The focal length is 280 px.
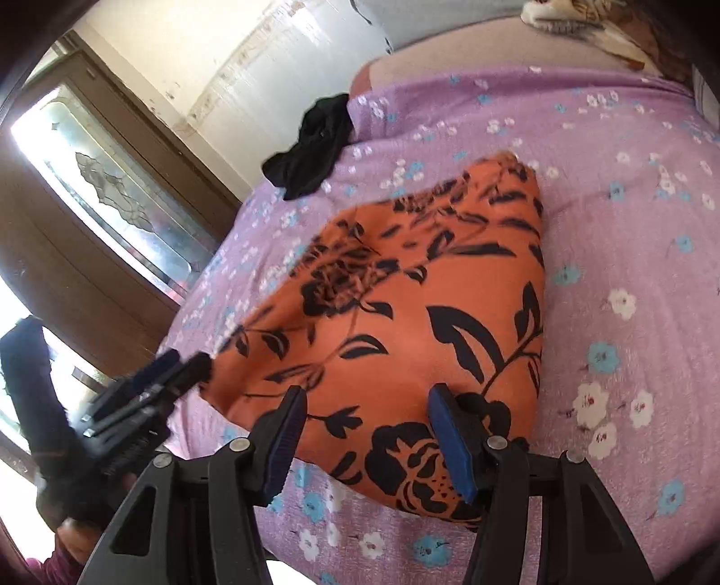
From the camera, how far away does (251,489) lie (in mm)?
60

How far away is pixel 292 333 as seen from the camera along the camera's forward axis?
20.1 cm

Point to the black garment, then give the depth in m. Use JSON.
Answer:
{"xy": [315, 144], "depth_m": 0.556}

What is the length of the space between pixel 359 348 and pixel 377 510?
0.341 ft

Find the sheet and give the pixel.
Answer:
[630, 203]

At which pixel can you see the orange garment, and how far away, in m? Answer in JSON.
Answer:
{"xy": [405, 288], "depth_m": 0.158}

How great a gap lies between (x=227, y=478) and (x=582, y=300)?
211 millimetres

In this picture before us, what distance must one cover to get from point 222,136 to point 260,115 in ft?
0.731

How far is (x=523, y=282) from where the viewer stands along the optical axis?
0.414 ft

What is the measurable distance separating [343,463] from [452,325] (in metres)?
0.083

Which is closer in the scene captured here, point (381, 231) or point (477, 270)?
point (477, 270)

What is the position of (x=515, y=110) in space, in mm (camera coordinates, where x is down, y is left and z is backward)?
(-349, -259, -322)

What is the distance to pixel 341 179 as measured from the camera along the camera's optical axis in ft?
1.596

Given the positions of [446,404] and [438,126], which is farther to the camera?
[438,126]

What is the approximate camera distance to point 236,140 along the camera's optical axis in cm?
90.3

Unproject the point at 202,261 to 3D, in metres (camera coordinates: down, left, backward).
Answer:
(-0.221, 0.663, -0.992)

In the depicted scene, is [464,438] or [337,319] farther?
[337,319]

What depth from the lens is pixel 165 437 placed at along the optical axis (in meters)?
0.121

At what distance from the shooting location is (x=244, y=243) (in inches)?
22.22

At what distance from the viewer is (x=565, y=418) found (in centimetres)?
11.5
